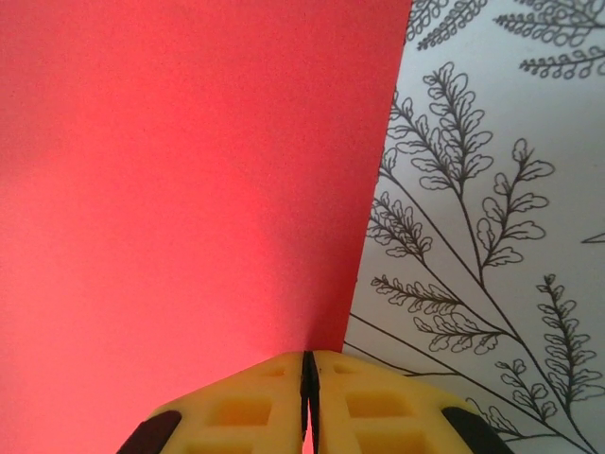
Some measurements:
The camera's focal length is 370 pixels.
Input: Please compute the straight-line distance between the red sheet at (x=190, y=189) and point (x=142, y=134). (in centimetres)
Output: 1.9 cm.
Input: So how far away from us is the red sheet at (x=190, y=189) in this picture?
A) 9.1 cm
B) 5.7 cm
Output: A
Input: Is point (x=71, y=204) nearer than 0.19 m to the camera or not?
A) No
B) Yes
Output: B
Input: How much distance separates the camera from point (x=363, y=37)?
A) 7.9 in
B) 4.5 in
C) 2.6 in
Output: C
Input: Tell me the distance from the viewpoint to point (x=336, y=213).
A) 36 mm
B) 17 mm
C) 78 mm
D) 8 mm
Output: C
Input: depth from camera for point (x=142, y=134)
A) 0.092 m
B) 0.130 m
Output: A
